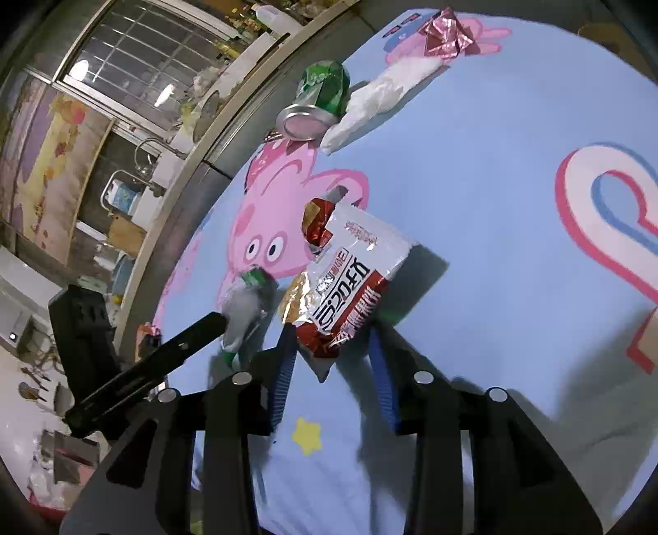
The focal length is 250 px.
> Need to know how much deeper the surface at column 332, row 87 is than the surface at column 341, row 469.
By about 0.088 m.
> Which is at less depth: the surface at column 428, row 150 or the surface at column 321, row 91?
That's the surface at column 428, row 150.
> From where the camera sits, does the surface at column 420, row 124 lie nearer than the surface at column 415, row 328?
no
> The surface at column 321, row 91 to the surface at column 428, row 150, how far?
That's roughly 0.123 m.
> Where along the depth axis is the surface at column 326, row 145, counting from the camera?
Somewhere near 0.206 m.
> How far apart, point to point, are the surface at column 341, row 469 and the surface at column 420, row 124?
I'd say 0.213 m.
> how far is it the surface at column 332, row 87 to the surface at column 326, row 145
Looks like 0.059 m.
